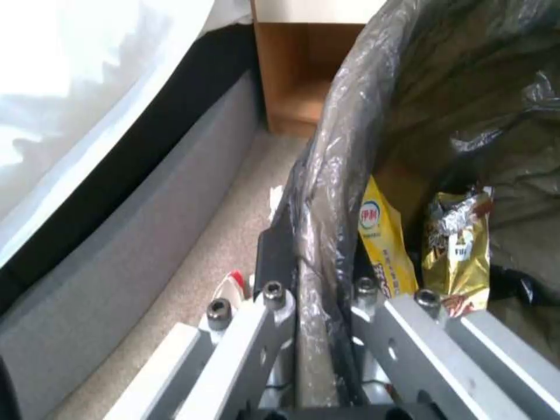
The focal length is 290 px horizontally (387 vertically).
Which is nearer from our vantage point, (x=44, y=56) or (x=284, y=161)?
(x=44, y=56)

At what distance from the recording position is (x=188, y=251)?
75.7cm

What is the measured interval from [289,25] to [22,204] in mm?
816

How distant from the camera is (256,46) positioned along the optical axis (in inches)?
34.55

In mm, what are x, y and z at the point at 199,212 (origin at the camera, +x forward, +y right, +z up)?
(769, -214, 2)

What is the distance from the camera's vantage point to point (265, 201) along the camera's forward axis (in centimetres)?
82.5

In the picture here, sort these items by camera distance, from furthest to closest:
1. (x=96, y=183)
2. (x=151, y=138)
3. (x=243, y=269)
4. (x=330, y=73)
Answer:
(x=330, y=73) > (x=243, y=269) > (x=151, y=138) > (x=96, y=183)

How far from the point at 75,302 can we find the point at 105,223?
0.125m

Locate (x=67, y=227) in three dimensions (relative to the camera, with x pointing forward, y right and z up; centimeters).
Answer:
(51.8, -38.3, -2.0)

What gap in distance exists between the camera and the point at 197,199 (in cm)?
75.5

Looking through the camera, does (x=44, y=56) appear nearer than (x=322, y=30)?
Yes

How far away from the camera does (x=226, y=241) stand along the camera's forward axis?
0.766 m

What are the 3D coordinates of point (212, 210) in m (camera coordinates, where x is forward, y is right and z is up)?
(0.816, -0.188, 0.006)

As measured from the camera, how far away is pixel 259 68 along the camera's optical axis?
36.96 inches

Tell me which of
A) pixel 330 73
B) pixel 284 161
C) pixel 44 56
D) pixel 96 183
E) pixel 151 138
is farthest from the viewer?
pixel 330 73

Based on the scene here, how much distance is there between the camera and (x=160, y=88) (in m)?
0.552

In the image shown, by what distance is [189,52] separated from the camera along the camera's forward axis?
64.3cm

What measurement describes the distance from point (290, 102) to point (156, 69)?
1.692 ft

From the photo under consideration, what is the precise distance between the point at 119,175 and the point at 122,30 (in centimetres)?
20.5

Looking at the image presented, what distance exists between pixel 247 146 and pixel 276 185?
170mm

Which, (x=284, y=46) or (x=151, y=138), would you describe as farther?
(x=284, y=46)

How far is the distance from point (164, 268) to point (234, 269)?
6.75 inches

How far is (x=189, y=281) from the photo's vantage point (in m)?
0.707
